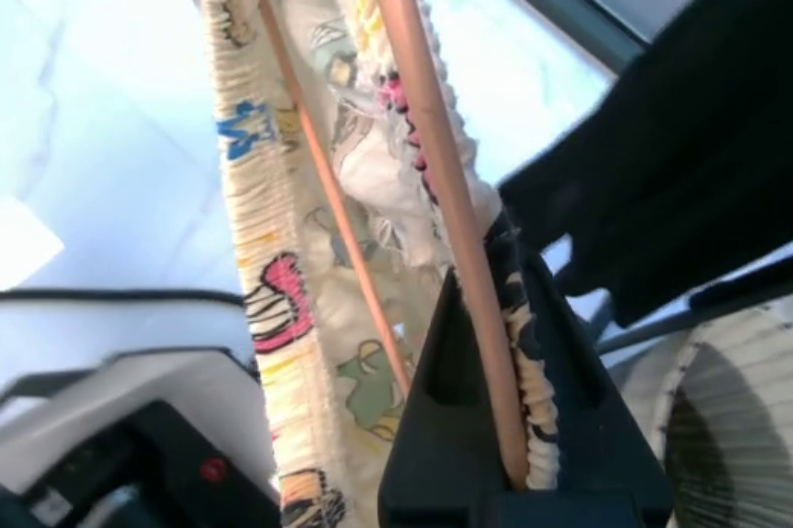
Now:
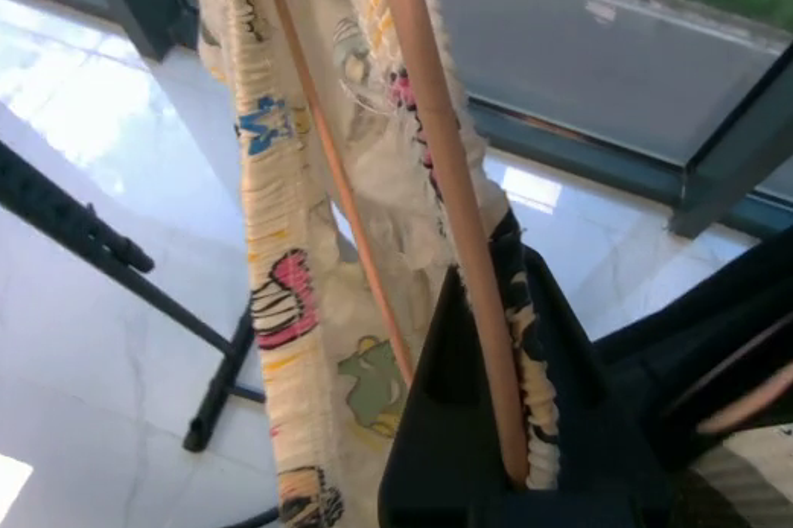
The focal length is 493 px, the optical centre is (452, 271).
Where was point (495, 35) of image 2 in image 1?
out of view
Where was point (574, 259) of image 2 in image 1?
hidden
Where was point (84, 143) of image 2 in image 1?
out of view
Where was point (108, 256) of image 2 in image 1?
out of view
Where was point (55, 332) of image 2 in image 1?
[168, 78]
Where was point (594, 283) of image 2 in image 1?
hidden
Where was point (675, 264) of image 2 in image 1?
hidden
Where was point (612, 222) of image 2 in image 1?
hidden
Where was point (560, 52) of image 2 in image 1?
out of view
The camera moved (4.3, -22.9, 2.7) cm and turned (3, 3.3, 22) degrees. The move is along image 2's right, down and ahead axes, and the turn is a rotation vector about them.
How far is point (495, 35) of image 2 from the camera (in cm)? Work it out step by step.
Match in image 1: out of view, so can't triangulate
Estimated depth ≈ 107.6 cm
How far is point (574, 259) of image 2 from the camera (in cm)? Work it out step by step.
Match in image 1: hidden, so can't triangulate
Estimated depth ≈ 120.7 cm
